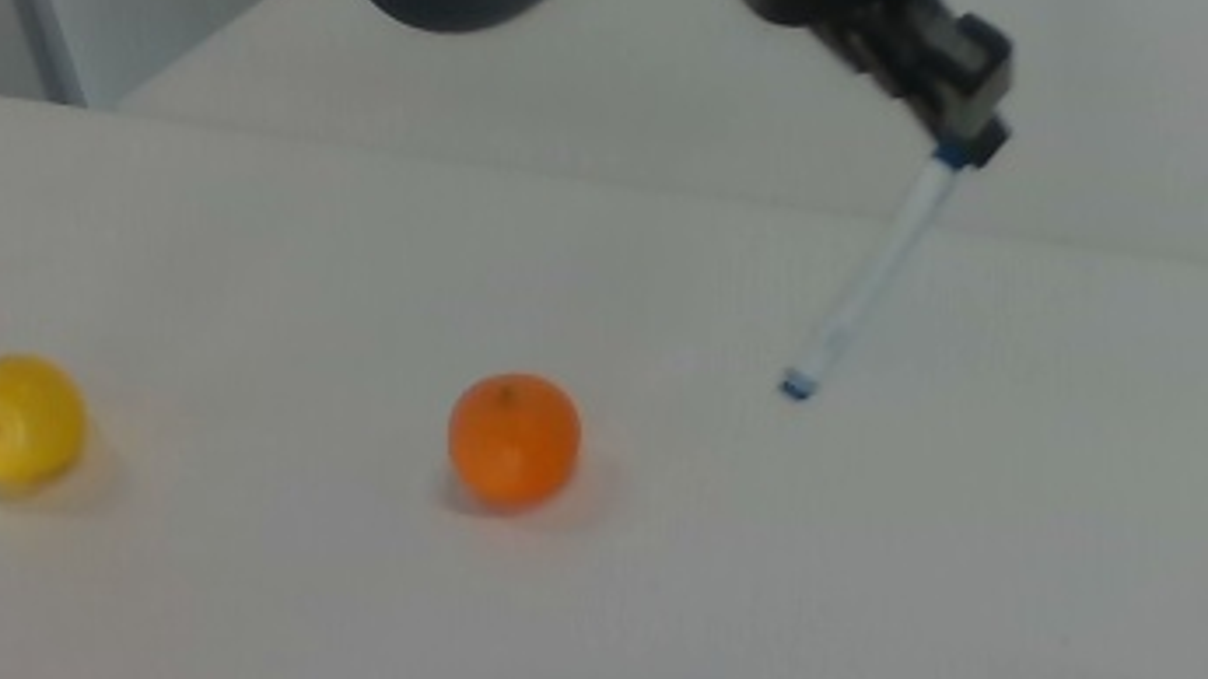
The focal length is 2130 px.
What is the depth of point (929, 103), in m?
0.821
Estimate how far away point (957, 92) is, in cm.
77.3
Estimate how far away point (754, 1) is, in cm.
76.3
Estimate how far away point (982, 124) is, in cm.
84.2
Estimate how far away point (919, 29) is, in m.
0.770
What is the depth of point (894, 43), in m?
0.783
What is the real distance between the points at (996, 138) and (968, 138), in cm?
1.2
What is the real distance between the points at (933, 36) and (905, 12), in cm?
1.3
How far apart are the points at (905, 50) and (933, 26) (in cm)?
1.8
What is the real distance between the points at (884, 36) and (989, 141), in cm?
8.6
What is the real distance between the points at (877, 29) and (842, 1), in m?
0.035
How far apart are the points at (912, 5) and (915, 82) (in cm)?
4.7
